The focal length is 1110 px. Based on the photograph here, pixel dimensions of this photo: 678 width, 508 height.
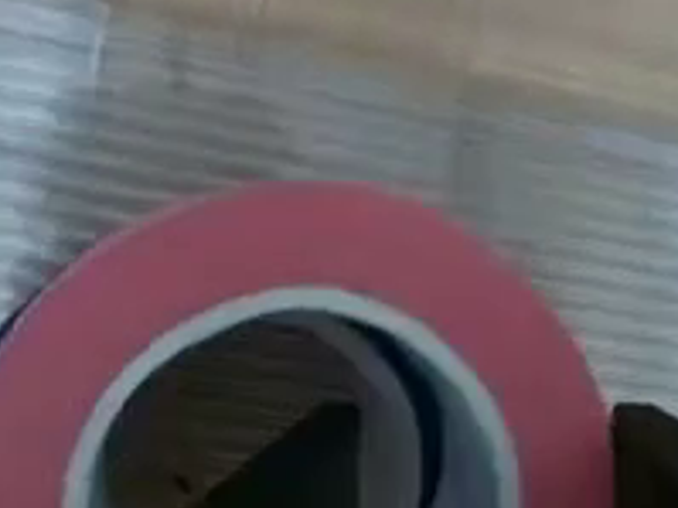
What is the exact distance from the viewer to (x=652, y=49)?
15.9 centimetres

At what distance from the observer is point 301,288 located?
0.10 m

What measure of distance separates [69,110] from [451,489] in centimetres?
7.1

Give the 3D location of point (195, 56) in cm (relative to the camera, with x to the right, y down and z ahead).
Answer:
(-1.9, -2.6, 14.8)

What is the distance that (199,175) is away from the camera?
14.9 centimetres

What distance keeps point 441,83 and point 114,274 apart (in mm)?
68

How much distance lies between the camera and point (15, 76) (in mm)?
144

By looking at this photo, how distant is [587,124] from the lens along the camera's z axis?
0.16 meters

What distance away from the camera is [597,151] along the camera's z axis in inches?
6.25

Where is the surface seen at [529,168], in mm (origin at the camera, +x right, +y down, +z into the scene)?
(27, -12, 157)

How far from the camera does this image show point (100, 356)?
0.10 meters

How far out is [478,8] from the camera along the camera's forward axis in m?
0.15

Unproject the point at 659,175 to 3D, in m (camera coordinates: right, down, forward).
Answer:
(0.047, -0.012, 0.161)

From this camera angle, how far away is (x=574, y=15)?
0.513 ft

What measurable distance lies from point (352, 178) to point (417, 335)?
53 mm

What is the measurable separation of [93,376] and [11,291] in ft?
0.16

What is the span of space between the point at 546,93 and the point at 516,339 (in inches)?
2.42
